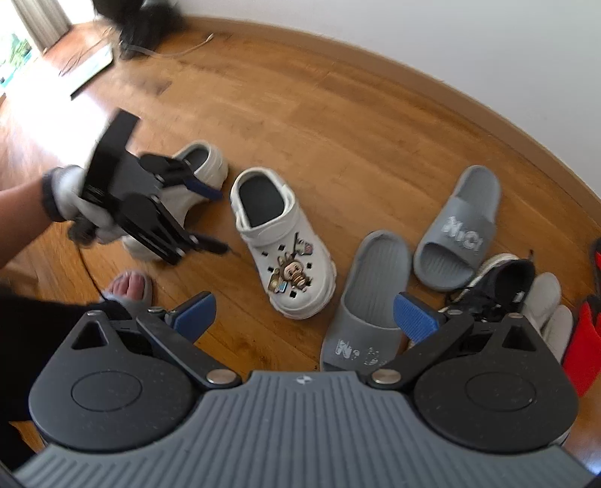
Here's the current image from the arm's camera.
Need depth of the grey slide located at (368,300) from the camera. Along the camera's viewing axis, the grey slide located at (368,300) is 40.0 cm out.
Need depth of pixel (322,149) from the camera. Along the camera's viewing axis, pixel (322,149) is 51.8 cm out.
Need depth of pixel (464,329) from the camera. Along the camera's viewing axis, pixel (464,329) is 7.4 cm out.
